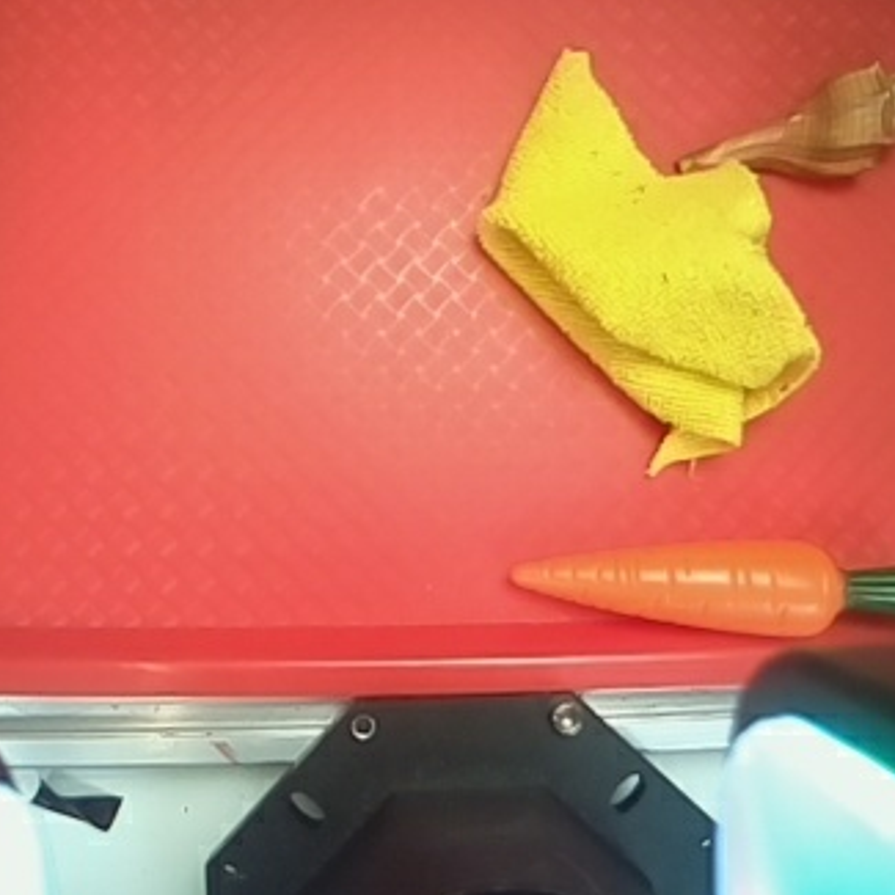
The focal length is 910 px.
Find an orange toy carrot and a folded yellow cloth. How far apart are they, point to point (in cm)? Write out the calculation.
Orange toy carrot: pixel (717, 585), depth ≈ 27.5 cm
Folded yellow cloth: pixel (656, 268), depth ≈ 27.3 cm
Difference across the image ≈ 9.8 cm
Depth difference = 27.5 − 27.3 = 0.2 cm
Total distance = √(difference across the image² + depth difference²) = √(9.8² + 0.2²) = 9.8 cm
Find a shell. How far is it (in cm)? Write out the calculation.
Position in the image: (844, 125)
Edge pixels: (801, 108), (838, 178)
Apparent size = √((838 − 801)² + (178 − 108)²) = 79 px
Actual size ≈ 2.7 cm
Distance from the camera = focal length × actual size / apparent size = 910 × 2.7 / 79 = 31.1 cm
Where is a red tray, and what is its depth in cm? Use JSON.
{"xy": [111, 296], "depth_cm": 29.7}
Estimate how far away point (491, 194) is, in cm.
30.4
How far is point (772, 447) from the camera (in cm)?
30.2
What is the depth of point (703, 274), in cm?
26.9
